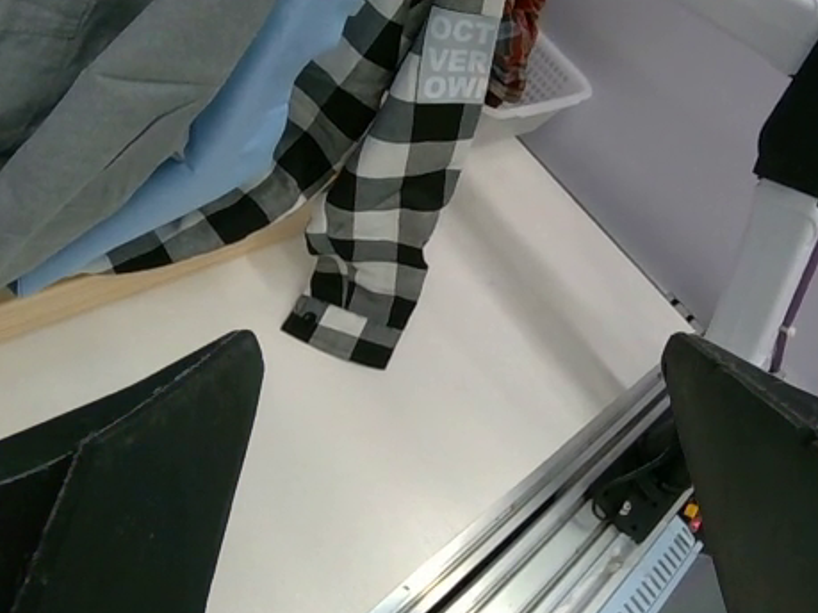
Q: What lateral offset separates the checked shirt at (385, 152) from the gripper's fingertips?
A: Left: 7.0 cm
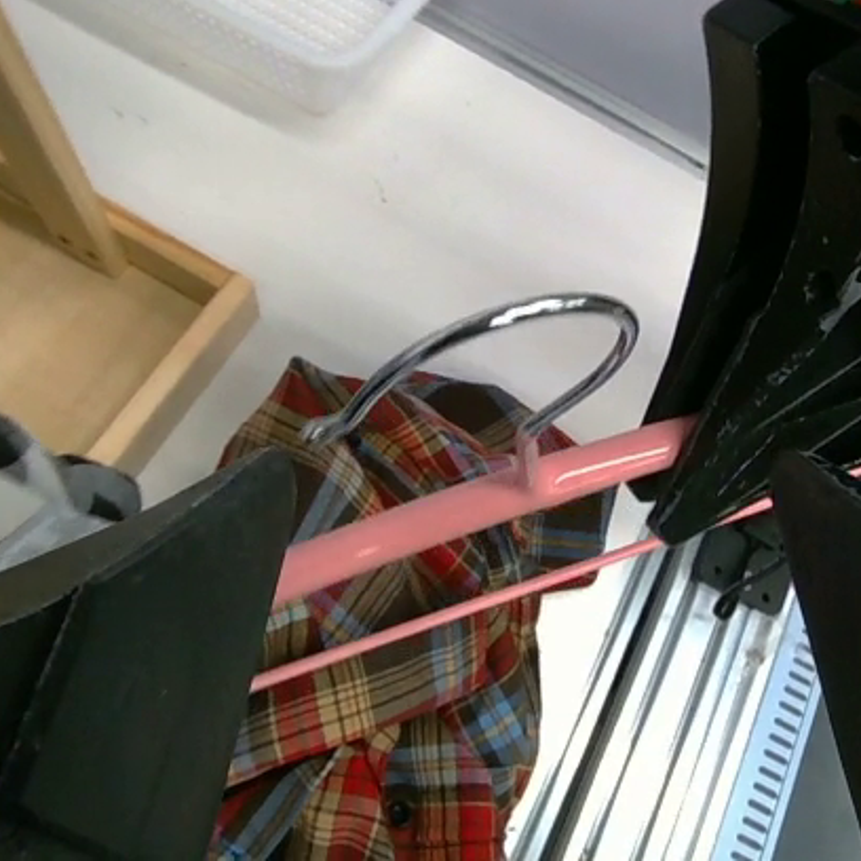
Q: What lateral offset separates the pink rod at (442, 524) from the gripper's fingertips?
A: Left: 2.3 cm
